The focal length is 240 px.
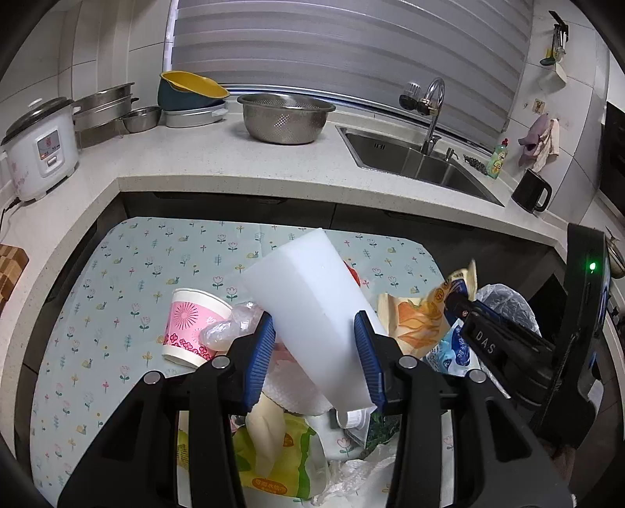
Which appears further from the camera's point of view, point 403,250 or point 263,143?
point 263,143

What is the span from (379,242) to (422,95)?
1.778ft

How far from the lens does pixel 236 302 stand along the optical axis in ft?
1.03

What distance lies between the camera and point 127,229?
1.252 ft

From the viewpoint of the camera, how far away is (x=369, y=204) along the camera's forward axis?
1.615ft

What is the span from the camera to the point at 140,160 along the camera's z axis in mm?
447

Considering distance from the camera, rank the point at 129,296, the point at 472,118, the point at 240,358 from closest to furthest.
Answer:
1. the point at 240,358
2. the point at 129,296
3. the point at 472,118

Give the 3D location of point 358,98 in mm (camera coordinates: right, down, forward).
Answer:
(192, -654, 851)

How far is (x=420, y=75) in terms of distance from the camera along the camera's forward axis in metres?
0.76

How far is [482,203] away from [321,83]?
0.75 meters

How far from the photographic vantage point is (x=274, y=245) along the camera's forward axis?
0.41 metres

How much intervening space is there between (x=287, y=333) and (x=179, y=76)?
986 millimetres

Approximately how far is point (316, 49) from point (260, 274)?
995 mm

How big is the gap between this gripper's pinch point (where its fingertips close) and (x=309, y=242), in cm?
4.1

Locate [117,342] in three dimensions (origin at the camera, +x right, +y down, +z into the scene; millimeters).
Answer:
(-264, 119, 227)

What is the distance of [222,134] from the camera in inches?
23.72

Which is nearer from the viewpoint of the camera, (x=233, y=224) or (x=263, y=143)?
(x=233, y=224)

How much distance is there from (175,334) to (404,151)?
100.0 centimetres

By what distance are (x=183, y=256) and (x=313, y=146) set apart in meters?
0.45

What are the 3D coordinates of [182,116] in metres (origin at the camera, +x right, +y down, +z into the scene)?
(-0.426, -0.447, 0.607)

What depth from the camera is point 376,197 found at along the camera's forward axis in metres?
0.48

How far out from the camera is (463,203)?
54.5 centimetres

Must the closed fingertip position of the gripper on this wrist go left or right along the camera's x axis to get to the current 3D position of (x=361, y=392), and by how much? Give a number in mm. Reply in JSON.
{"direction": "right", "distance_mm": 26}

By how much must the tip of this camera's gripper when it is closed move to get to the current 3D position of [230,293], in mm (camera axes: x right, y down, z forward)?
(-117, 21, 193)

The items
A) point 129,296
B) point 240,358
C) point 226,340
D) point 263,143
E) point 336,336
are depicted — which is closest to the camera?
point 240,358

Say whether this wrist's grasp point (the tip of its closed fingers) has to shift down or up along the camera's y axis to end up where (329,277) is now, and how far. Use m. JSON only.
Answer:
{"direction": "up", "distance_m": 0.023}
